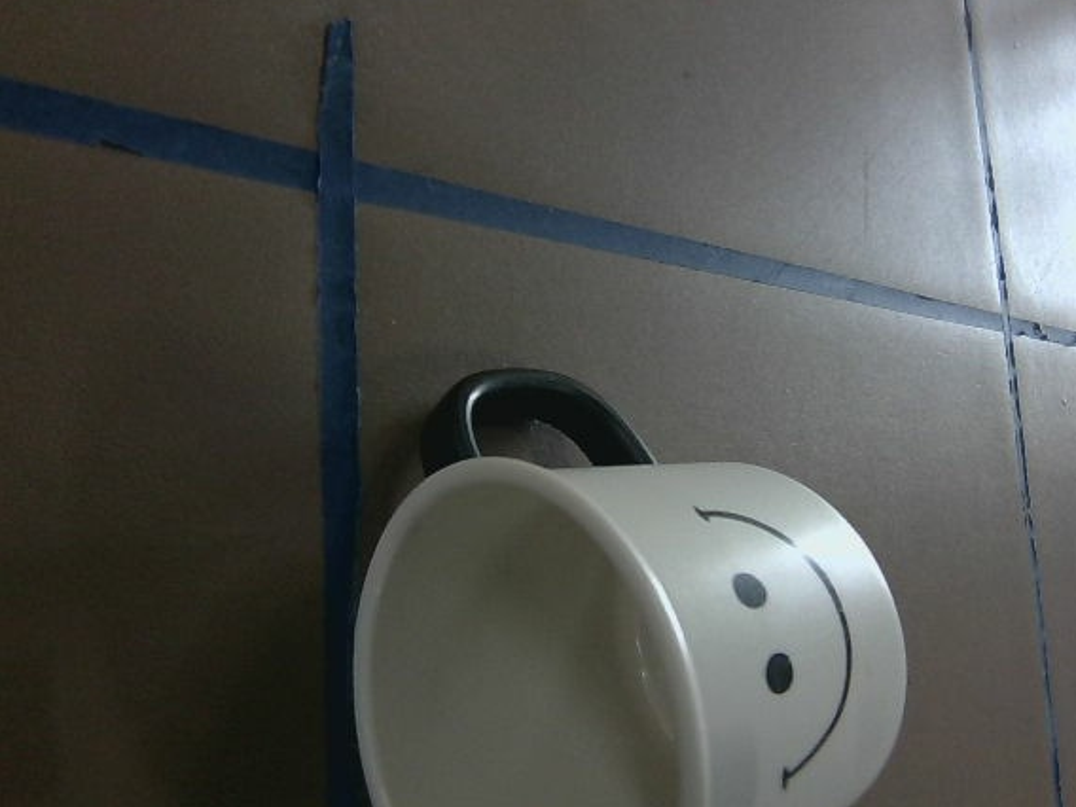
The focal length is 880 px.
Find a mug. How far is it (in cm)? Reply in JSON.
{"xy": [631, 639], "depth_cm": 21.3}
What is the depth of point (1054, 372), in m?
0.524
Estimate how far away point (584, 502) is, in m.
0.162
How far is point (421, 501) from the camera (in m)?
0.183
